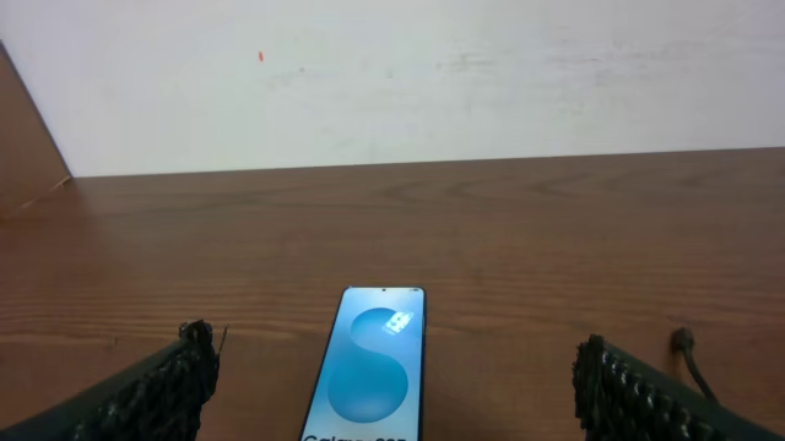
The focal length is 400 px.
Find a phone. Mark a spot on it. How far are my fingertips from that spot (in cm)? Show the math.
Where the fingertips would meet: pixel (391, 361), depth ≈ 9.5 cm
Phone: pixel (366, 399), depth ≈ 26.1 cm
Ahead = object depth - fingertip depth = 26.1 - 9.5 = 16.6 cm
Right of the fingertips ≈ -1.9 cm
Down from the fingertips ≈ 8.4 cm
Total distance = sqrt(ahead^2 + right^2 + down^2) = sqrt(16.6^2 + (-1.9)^2 + 8.4^2) = 18.7 cm
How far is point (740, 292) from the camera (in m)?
0.339
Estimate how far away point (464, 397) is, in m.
0.269
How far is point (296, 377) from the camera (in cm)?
29.0
